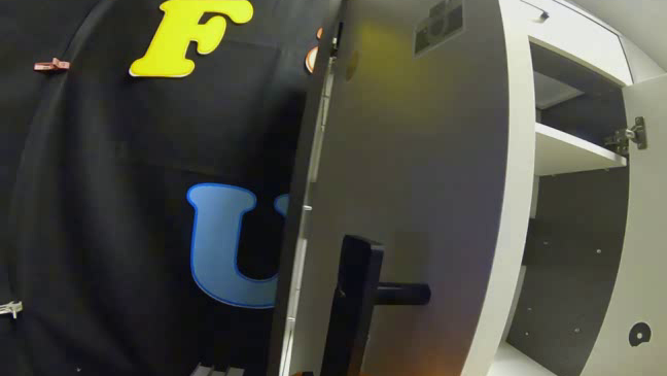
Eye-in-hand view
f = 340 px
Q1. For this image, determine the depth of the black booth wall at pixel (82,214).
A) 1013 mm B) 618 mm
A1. B

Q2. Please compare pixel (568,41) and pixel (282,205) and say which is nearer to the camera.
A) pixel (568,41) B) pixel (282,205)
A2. A

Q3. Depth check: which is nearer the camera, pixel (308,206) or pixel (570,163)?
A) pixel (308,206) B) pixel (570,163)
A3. A

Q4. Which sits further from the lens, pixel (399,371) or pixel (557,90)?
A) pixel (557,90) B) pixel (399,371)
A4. A

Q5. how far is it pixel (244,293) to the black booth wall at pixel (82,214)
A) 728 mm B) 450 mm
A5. B

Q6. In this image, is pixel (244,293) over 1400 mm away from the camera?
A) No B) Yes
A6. A

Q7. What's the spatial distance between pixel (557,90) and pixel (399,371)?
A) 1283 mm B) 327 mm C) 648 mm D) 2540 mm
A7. C

